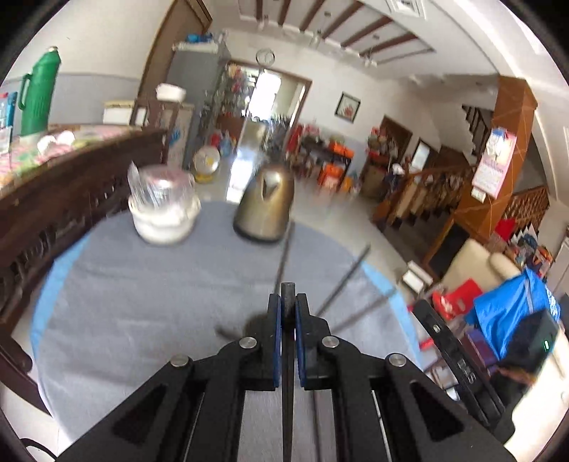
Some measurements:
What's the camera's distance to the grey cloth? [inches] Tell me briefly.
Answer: Along the camera's viewing axis, the grey cloth is 12.2 inches out.
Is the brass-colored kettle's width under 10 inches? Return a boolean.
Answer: true
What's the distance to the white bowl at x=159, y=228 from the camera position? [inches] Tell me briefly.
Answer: The white bowl at x=159, y=228 appears at a camera distance of 16.5 inches.
